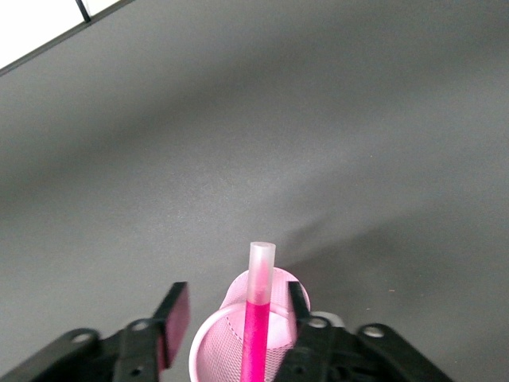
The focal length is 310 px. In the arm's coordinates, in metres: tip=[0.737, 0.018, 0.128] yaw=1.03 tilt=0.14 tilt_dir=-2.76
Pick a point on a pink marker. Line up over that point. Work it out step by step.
Pink marker: at (262, 254)
Spot straight below the gripper: (242, 300)
Gap right in the image ~ 0.012 m
Gap up in the image ~ 0.027 m
Image right, in the arm's axes = (cos(yaw), sin(yaw)) = (cos(1.03), sin(1.03)) = (0.515, 0.857)
Image up, in the arm's axes = (-sin(yaw), cos(yaw)) = (-0.857, 0.515)
Move = gap right * image right + gap up * image up = 0.012 * (0.515, 0.857) + 0.027 * (-0.857, 0.515) = (-0.017, 0.024) m
Target = tip + move = (0.737, 0.018) + (-0.017, 0.024) = (0.720, 0.042) m
Length of the move = sqrt((-0.017)**2 + 0.024**2) = 0.029 m
Already lined up (within 0.02 m)? 0.029 >= 0.02, so no
